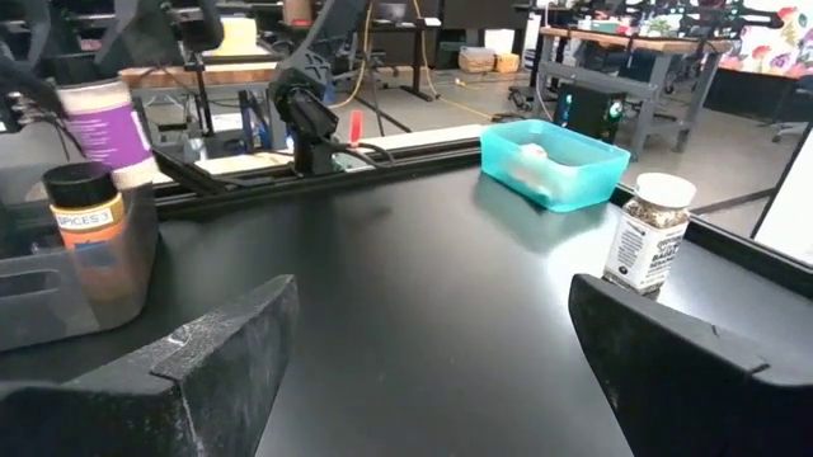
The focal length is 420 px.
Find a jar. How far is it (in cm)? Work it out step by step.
Position in the image: (653, 224)
Endpoints: (620, 219), (680, 244)
Size in pixels = sqrt((680 - 620)**2 + (244 - 219)**2) = 65 px
Actual size ~ 5.5 cm
Depth = focal length * actual size / size in pixels = 420 * 5.5 / 65 = 35.5 cm
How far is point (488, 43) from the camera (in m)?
5.449
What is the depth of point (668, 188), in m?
0.356
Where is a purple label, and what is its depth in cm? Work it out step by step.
Position in the image: (108, 132)
Endpoints: (104, 110), (114, 169)
Size in pixels = sqrt((114 - 104)**2 + (169 - 110)**2) = 60 px
Actual size ~ 4.8 cm
Depth = focal length * actual size / size in pixels = 420 * 4.8 / 60 = 33.6 cm
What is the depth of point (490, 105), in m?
4.102
